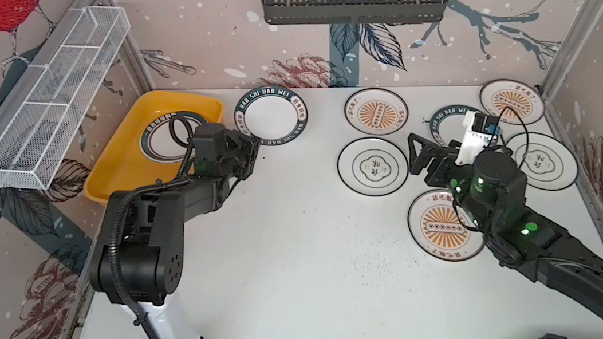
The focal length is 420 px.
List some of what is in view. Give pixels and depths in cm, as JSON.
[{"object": "white wire basket", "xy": [37, 132], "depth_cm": 73.5}]
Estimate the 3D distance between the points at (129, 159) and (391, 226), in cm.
67.1
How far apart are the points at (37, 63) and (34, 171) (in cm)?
25.7
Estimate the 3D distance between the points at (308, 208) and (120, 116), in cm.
55.9
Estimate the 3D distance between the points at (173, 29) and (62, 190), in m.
0.473
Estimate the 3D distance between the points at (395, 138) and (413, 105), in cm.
14.1
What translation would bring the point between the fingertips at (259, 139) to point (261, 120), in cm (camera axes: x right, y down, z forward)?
0.1, -4.6, 3.7
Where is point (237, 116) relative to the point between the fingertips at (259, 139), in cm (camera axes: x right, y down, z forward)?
-5.5, -5.5, 2.2
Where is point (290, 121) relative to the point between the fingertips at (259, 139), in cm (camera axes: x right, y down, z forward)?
7.0, -4.3, 3.6
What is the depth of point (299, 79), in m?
1.239
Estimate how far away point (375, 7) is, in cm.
106.2
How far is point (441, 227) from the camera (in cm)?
94.6
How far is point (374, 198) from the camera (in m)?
0.989
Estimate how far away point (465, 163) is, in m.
0.691
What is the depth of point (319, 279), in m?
0.883
